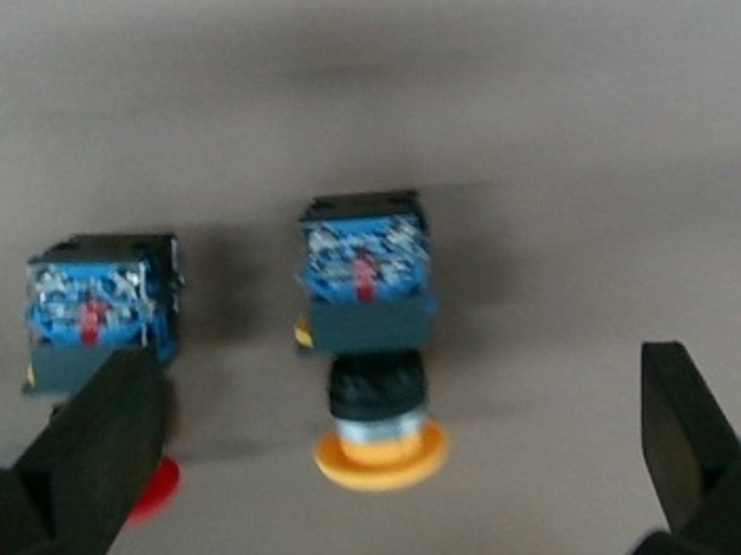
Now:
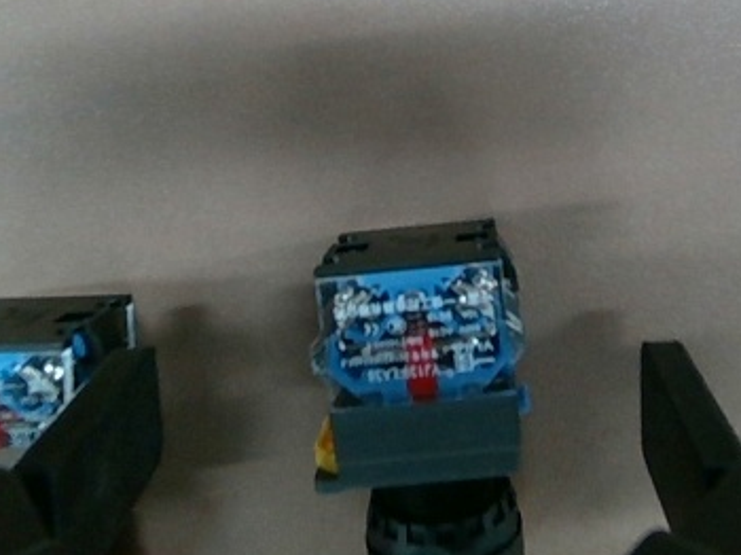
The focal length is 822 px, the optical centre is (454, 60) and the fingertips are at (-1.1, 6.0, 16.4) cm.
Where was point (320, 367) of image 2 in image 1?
[301, 278]
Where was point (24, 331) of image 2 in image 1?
[110, 252]
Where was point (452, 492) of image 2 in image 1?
[380, 356]
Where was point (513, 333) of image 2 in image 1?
[423, 261]
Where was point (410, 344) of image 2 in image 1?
[357, 265]
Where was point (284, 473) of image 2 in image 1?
[276, 343]
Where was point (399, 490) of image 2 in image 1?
[348, 355]
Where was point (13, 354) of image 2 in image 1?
[107, 264]
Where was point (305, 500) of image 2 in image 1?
[290, 360]
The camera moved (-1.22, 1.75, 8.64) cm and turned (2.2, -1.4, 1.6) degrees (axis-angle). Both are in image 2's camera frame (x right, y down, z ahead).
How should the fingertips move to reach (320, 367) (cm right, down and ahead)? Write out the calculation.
Match in image 1: (301, 278)
Lens distortion: small
Without the rotation = (301, 278) rotated by (-2.2, 1.4, -1.6) degrees = (327, 315)
Disparity in y = 315 - 367 = -52 px
Pixels from centre = 315 - 60 = 255 px
Depth = (focal length * move down - pixels from centre * move ahead) / disparity = (822 * 1.75 - 255 * 8.64) / (-52) = (1438.5 - 2203.2) / (-52) = -764.7 / (-52) = 14.7 cm
Right of the camera = (x - centre x) * depth / focal length = (320 - 454) * 14.7 / 822 = -2.4 cm
Down from the camera = (y - centre y) * depth / focal length = (367 - 60) * 14.7 / 822 = 5.5 cm
From the fingertips = (right, down, depth) - fingertips = (-2.4, 5.5, 14.7) - (-1.1, 6.0, 16.4) = (-1.3, -0.5, -1.7) cm
Between the fingers? yes
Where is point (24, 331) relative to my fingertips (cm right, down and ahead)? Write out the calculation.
Match in image 1: (110, 252)
Lens distortion: small
Without the rotation = (110, 252) rotated by (-2.2, 1.4, -1.6) degrees = (136, 293)
Disparity in x = 136 - 24 = 112 px
Pixels from centre = 136 - 454 = -318 px
Depth = (focal length * move right - pixels from centre * move ahead) / disparity = (822 * (-1.22) - (-318) * 8.64) / 112 = (-1002.84 - (-2747.52)) / 112 = 1744.68 / 112 = 15.6 cm
Right of the camera = (x - centre x) * depth / focal length = (24 - 454) * 15.6 / 822 = -8.2 cm
Down from the camera = (y - centre y) * depth / focal length = (331 - 60) * 15.6 / 822 = 5.1 cm
From the fingertips = (right, down, depth) - fingertips = (-8.2, 5.1, 15.6) - (-1.1, 6.0, 16.4) = (-7.1, -0.9, -0.8) cm
Between the fingers? no
